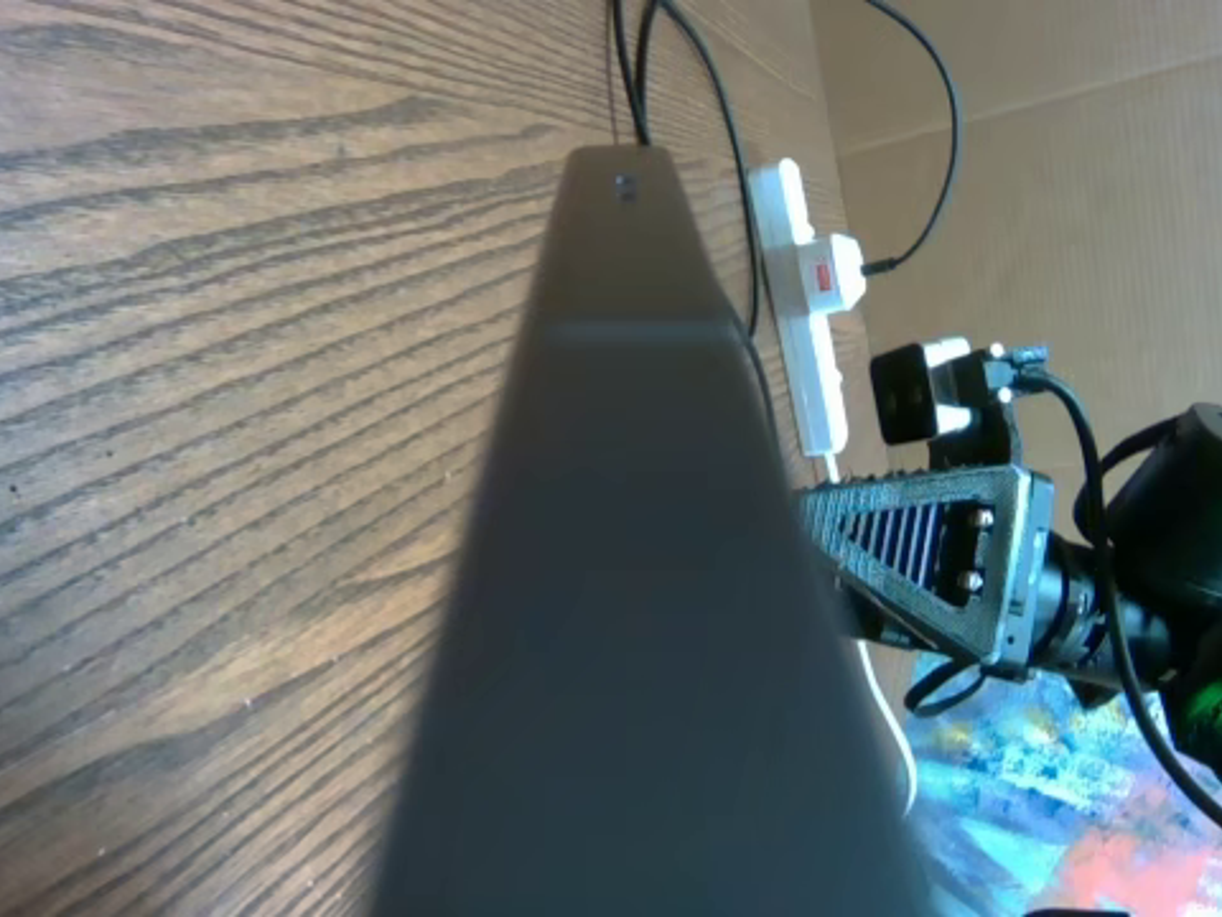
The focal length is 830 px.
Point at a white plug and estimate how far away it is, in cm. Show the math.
Location: (815, 278)
Endpoints: (774, 313), (859, 296)
Size in pixels = √((859 - 774)² + (313 - 296)²) = 87 px
Real size ≈ 5.7 cm
Depth = focal length × real size / size in pixels = 830 × 5.7 / 87 = 54.4 cm
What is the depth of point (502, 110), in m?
0.28
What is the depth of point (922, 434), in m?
0.35
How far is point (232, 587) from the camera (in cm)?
16.5
